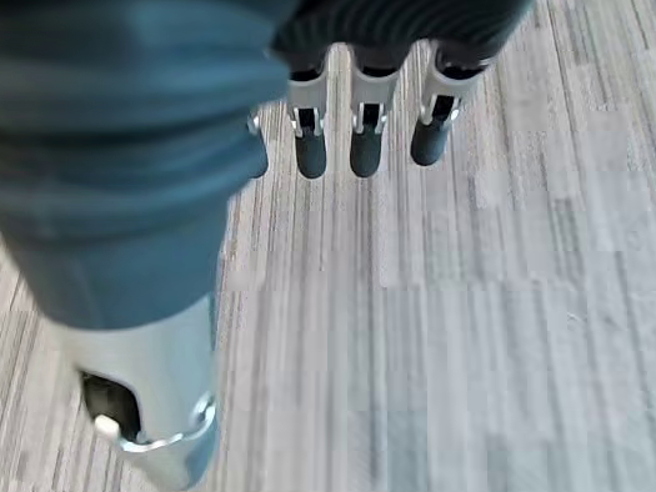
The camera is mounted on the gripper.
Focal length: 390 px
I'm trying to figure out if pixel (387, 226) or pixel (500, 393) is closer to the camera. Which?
Closer: pixel (500, 393)
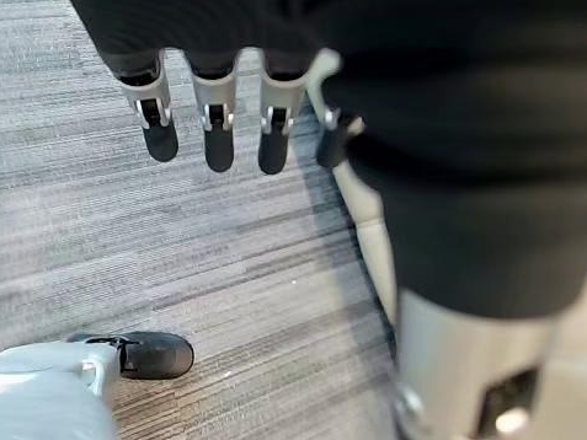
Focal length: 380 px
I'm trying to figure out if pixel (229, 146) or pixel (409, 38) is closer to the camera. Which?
Closer: pixel (409, 38)
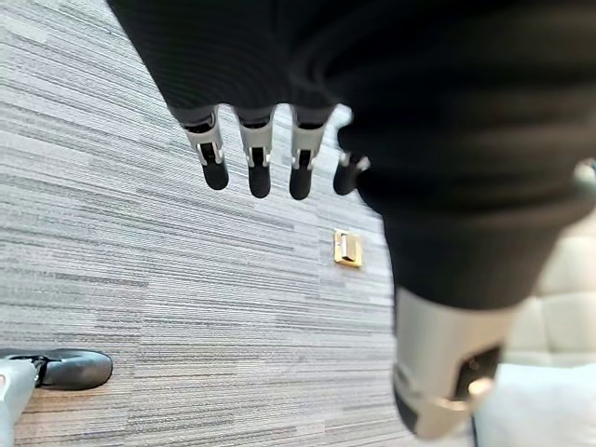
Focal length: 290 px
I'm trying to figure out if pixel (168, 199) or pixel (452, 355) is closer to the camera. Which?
Closer: pixel (452, 355)
